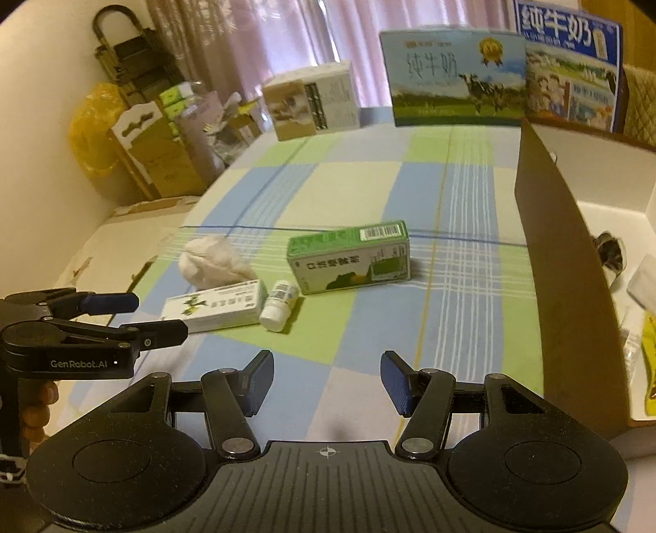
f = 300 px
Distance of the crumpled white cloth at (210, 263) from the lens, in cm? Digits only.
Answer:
30.1
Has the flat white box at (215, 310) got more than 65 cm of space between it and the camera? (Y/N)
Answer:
N.
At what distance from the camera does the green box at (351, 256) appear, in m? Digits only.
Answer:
0.281
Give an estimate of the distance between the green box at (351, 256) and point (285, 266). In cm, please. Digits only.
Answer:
10.5
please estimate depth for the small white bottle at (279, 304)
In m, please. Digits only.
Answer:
0.288
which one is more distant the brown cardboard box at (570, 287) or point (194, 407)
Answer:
brown cardboard box at (570, 287)
